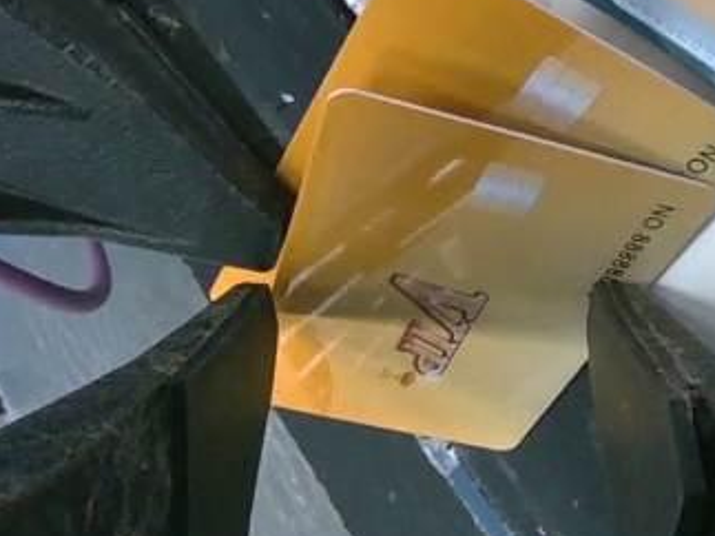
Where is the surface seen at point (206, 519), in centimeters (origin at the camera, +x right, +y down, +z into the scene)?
(-1.7, 2.8, 11.5)

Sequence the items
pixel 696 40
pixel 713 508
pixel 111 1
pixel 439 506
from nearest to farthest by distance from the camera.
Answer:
pixel 713 508
pixel 696 40
pixel 111 1
pixel 439 506

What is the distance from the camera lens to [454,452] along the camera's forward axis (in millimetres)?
208

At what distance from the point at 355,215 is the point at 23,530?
2.78 inches

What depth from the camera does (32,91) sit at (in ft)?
0.430

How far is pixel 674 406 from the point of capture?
0.095 meters

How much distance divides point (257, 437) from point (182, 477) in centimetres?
3.7

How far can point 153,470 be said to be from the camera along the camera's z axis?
9.7 centimetres

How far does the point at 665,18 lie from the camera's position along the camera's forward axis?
0.112 m

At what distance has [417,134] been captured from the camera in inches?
4.65

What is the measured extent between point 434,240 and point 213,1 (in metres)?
0.126

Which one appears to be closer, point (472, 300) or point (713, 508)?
point (713, 508)

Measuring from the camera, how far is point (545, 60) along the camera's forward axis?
110mm

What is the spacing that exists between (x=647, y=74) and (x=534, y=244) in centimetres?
3.2

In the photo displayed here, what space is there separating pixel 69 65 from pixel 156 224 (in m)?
0.029

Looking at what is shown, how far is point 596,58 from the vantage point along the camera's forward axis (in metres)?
0.109

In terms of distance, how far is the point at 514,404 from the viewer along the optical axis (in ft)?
0.534

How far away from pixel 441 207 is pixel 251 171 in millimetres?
30

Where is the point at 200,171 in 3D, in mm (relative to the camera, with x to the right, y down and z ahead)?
(-22, -14, 138)

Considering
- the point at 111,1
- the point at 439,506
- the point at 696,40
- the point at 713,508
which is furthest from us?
the point at 439,506

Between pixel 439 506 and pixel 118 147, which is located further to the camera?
pixel 439 506

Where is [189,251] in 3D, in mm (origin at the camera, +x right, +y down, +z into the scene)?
(-25, -3, 150)

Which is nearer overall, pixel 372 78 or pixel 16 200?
pixel 372 78
